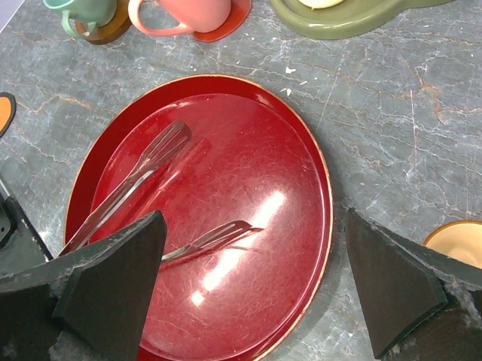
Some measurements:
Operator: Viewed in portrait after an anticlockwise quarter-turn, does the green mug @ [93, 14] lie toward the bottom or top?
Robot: bottom
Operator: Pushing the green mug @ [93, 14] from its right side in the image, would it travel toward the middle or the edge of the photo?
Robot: the edge
